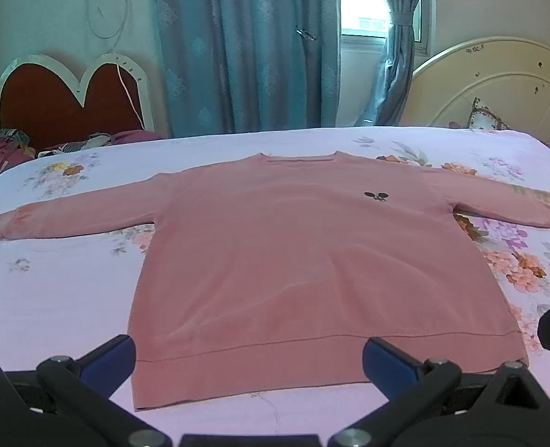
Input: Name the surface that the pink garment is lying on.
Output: A bed with a floral sheet
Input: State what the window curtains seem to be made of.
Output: The curtains seem to be made of fabric.
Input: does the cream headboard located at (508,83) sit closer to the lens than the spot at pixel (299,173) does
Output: No.
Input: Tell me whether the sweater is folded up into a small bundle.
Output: No, it is spread out flat with its sleeves extended.
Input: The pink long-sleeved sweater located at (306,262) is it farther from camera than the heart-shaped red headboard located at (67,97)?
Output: No.
